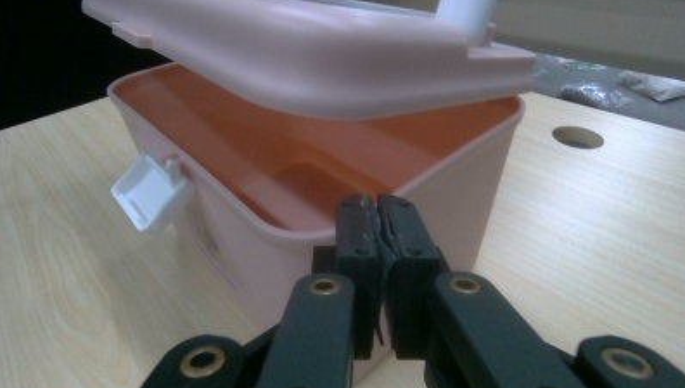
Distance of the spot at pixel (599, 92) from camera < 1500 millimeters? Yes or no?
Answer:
No.
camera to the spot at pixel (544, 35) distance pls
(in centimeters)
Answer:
~151.9 centimeters.
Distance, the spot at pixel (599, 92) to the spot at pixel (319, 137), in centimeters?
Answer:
~216.4 centimeters.
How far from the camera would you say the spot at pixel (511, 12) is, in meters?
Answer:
~1.553 meters.
